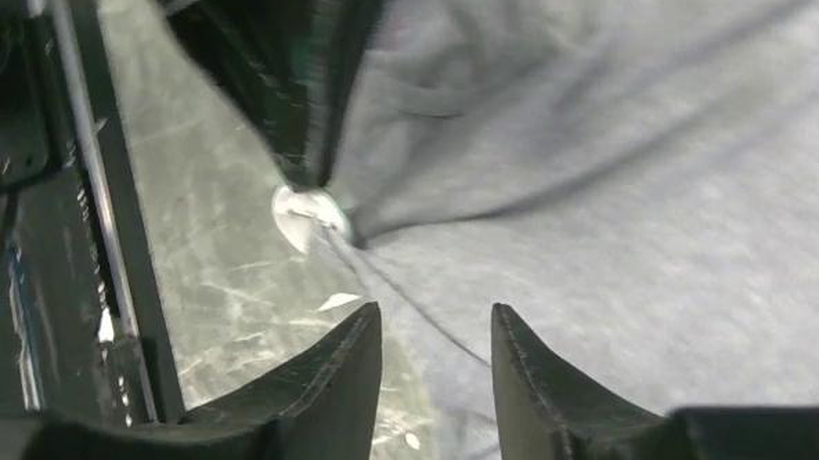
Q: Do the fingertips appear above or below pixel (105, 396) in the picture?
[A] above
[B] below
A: A
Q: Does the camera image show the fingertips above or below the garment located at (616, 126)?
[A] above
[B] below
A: B
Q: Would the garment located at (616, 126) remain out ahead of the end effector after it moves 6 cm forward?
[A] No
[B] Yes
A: B
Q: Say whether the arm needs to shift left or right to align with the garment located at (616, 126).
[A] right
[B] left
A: A
